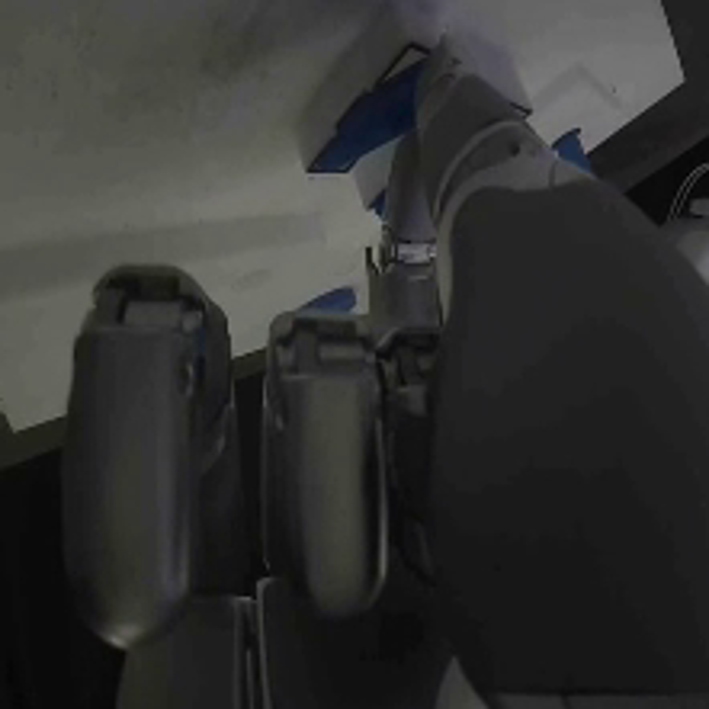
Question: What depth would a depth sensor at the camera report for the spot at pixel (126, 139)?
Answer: About 128 millimeters.

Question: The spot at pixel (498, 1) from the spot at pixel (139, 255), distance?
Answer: My estimate is 171 millimeters.

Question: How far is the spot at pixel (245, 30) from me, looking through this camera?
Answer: Roughly 111 millimeters.

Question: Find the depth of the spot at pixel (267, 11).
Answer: About 108 millimeters.

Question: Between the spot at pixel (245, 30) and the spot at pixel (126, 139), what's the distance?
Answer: Around 50 millimeters.

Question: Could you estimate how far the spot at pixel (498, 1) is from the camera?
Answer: I'd say 133 millimeters.

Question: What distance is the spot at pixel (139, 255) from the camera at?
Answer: Roughly 182 millimeters.

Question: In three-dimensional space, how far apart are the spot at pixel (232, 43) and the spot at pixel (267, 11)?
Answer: Just about 13 millimeters.

